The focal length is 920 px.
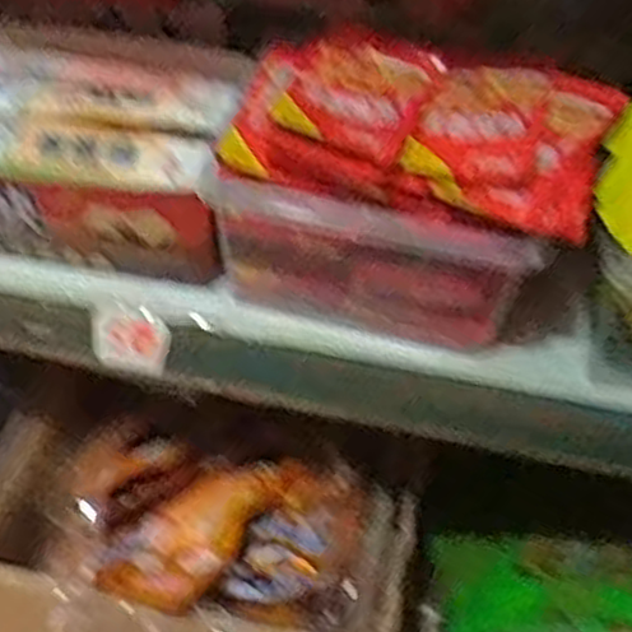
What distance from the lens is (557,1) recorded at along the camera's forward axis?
0.637 m

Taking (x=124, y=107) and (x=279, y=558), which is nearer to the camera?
(x=124, y=107)

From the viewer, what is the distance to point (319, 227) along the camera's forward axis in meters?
0.475

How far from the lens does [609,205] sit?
47.4 cm

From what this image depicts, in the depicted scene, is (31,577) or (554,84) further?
(31,577)

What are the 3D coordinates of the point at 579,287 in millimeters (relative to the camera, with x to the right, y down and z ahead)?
(150, -16, 544)

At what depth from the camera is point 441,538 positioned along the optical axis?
2.462 ft

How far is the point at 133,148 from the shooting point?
1.801ft

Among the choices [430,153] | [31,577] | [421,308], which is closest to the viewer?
[430,153]

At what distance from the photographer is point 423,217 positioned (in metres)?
0.462

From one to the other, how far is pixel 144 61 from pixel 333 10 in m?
0.126

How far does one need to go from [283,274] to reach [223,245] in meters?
0.038

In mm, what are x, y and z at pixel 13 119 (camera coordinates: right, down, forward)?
(-188, -122, 561)

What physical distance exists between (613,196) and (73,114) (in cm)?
31.8

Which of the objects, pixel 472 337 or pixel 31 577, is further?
pixel 31 577

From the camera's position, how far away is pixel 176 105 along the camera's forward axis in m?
0.562

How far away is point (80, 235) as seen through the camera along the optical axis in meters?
0.538

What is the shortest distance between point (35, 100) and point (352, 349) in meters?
0.257

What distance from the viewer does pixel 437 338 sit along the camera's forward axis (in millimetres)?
541

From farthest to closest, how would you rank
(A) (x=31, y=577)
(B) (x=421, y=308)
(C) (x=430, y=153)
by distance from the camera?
(A) (x=31, y=577)
(B) (x=421, y=308)
(C) (x=430, y=153)

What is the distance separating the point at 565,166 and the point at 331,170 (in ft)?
0.381

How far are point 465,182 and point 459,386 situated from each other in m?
0.114

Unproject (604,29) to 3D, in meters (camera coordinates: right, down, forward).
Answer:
(0.203, -0.202, 0.679)
